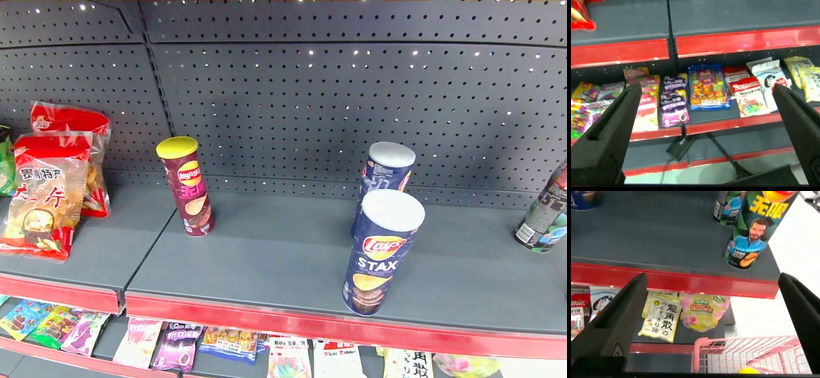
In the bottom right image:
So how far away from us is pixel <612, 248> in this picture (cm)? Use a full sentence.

From where the picture was taken, pixel <612, 248> is about 31.6 centimeters away.

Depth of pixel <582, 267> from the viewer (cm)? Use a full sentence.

Pixel <582, 267> lies at roughly 28.8 centimeters from the camera.

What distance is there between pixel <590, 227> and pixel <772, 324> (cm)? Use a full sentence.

The Euclidean distance from pixel <590, 227> to pixel <772, 324> measures 135.7 centimeters.

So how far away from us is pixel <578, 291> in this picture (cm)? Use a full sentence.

The estimated depth of pixel <578, 291> from the camera is 67.1 centimeters.

